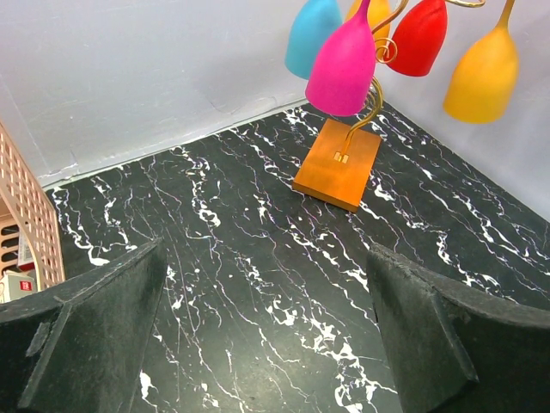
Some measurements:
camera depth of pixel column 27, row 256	17.6 inches
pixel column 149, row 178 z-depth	23.0 inches
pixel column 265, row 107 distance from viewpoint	29.2 inches
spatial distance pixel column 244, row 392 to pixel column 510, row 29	28.9 inches
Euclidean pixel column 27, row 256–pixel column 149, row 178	8.5 inches
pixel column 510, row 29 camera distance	23.4 inches
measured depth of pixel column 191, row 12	20.7 inches
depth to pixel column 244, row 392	15.4 inches
